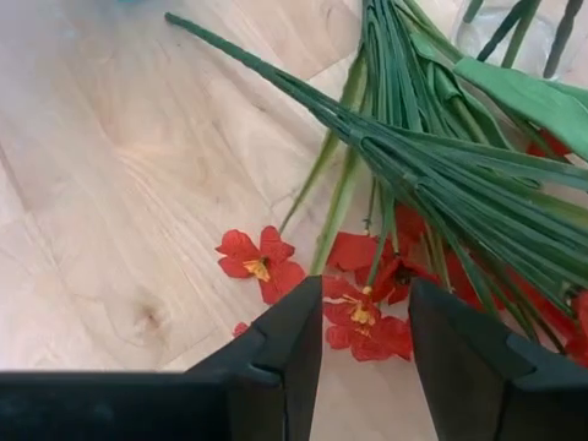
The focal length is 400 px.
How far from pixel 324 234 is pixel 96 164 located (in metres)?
0.116

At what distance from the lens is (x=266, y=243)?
17.5 cm

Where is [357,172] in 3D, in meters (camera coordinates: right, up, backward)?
(0.029, 0.022, -0.179)

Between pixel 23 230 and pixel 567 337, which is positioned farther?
pixel 23 230

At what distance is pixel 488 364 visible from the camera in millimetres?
61

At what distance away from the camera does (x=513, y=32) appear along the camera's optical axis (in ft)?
0.630

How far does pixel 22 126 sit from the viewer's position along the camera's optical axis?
211 millimetres

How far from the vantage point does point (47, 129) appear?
0.208 m

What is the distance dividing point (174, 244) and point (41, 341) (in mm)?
67

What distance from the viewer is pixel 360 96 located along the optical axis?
184 mm

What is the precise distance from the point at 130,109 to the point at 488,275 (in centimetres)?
18.3

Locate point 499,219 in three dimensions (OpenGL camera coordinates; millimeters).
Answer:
(71, 0, -131)

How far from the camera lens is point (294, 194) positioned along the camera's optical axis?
182 millimetres

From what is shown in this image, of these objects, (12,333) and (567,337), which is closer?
(567,337)

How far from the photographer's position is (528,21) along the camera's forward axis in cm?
19.1

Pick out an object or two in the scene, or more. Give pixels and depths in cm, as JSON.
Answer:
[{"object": "red blossoms", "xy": [359, 311], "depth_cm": 15.3}]

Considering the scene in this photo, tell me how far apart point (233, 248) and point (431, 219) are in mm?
85

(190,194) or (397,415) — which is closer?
(397,415)
